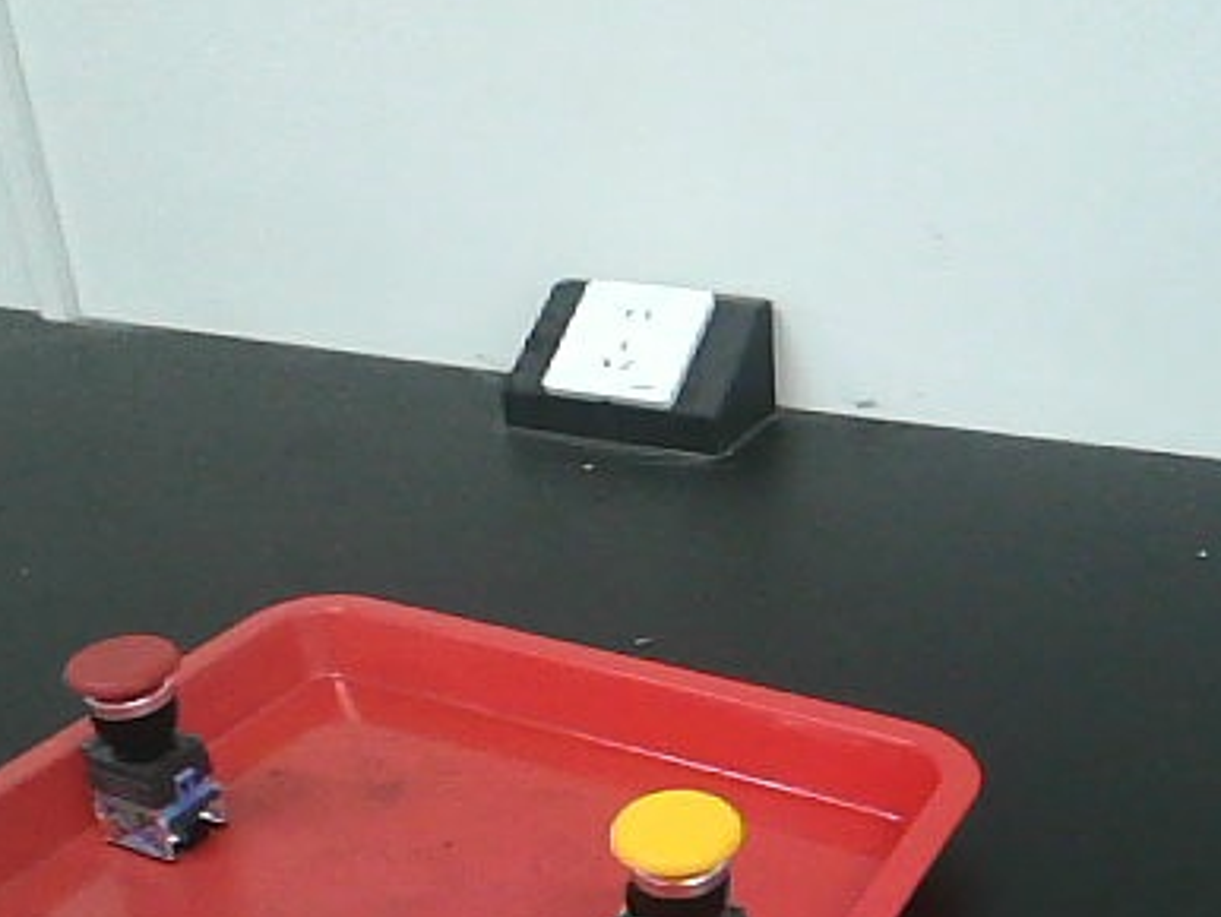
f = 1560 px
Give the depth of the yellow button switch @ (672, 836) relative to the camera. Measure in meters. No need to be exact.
0.45m
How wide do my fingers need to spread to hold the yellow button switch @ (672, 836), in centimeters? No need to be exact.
4cm
